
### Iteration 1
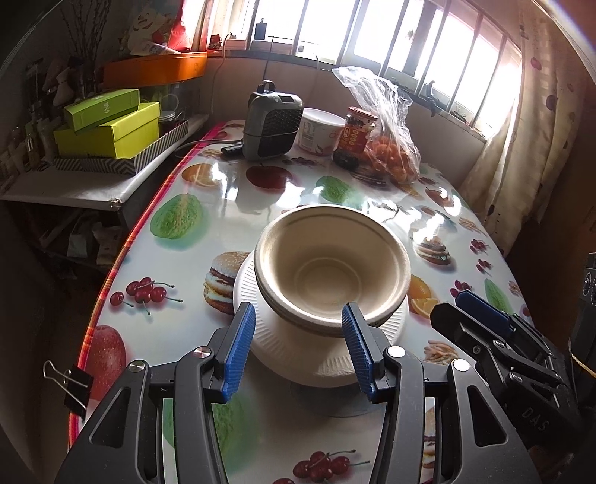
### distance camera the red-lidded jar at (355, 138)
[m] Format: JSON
{"result_m": 0.426}

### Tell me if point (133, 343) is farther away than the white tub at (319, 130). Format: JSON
{"result": false}


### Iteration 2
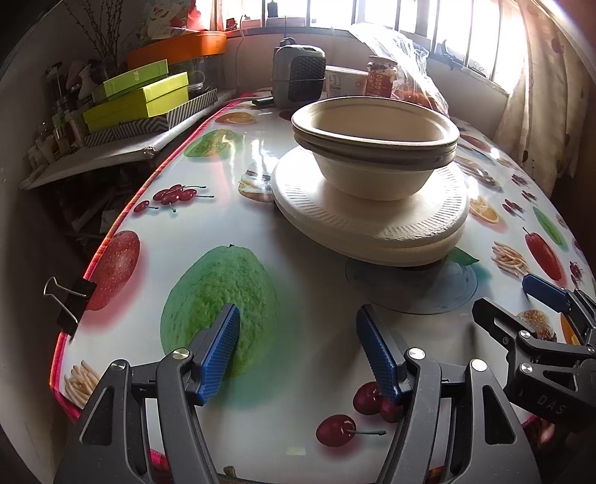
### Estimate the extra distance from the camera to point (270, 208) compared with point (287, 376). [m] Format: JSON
{"result_m": 0.082}

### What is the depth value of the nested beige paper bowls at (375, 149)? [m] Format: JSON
{"result_m": 0.114}

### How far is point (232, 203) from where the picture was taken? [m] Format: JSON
{"result_m": 0.189}

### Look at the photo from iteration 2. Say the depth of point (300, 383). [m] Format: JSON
{"result_m": 0.101}

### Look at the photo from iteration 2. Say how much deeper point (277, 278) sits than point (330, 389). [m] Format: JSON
{"result_m": 0.043}

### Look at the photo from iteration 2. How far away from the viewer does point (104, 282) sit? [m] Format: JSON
{"result_m": 0.132}

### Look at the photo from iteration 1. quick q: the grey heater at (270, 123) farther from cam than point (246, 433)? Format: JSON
{"result": true}

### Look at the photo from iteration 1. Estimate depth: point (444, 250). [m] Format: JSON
{"result_m": 0.361}

